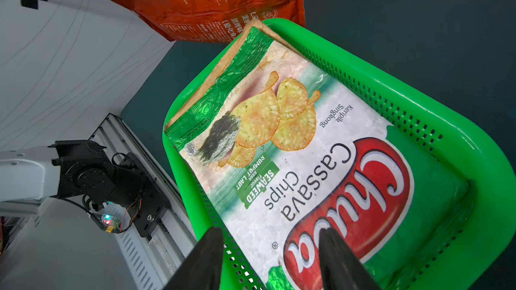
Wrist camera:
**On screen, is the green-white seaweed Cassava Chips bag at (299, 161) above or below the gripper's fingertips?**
above

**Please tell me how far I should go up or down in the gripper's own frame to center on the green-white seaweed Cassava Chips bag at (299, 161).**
down 1.5 inches

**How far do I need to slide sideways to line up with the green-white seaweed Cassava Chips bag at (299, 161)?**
right 1.3 inches

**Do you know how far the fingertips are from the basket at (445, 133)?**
7.8 inches

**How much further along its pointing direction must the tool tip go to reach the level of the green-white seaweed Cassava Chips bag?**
4.3 inches

